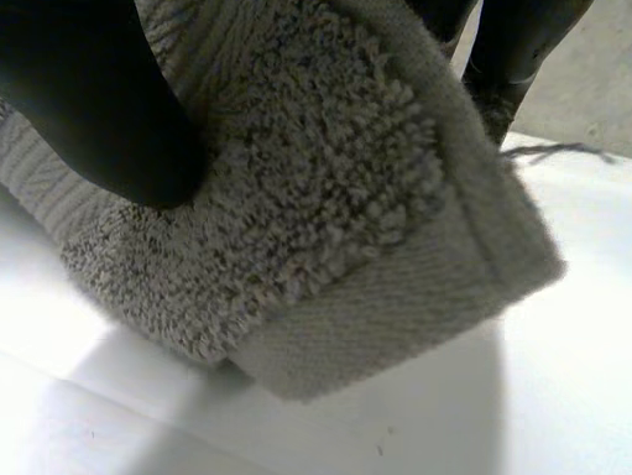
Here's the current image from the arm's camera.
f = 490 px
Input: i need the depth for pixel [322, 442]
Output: The distance between the camera and pixel [322, 442] comes out to 10.9 cm.
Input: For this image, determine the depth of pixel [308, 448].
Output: From the lens, pixel [308, 448] is about 10.6 cm away.
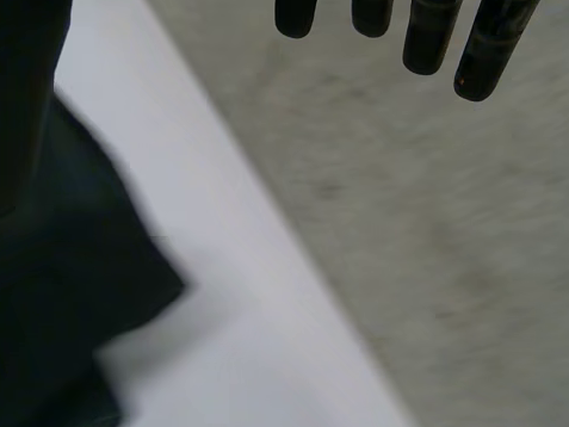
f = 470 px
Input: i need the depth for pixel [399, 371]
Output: The distance between the camera and pixel [399, 371] comes out to 58.3 cm.
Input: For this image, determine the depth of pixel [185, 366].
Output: From the lens, pixel [185, 366] is about 30.5 cm away.
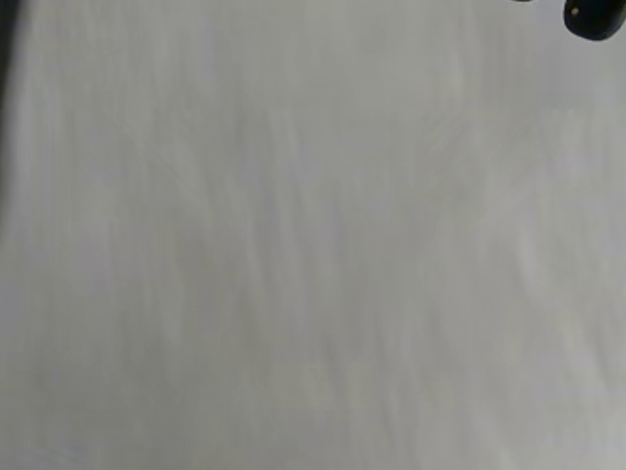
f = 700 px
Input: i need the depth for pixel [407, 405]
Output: The distance between the camera and pixel [407, 405] comes out to 90.2 cm.
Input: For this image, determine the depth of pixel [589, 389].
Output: From the lens, pixel [589, 389] is about 106.4 cm away.
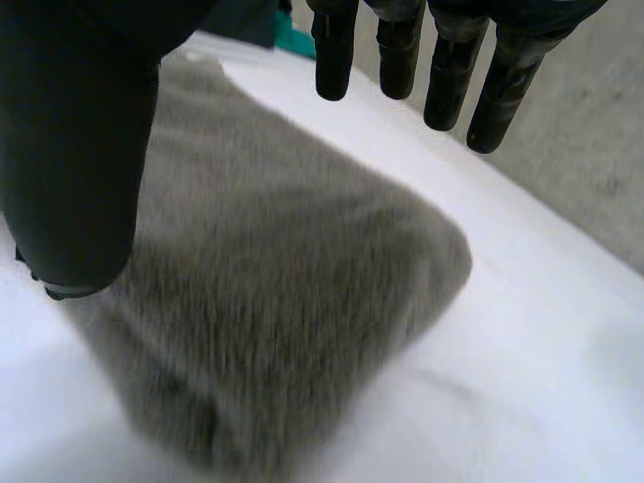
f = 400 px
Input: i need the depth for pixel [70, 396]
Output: The distance between the camera and pixel [70, 396] comes out to 11.9 cm.
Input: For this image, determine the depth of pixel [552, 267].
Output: From the lens, pixel [552, 267] is about 39.5 cm away.
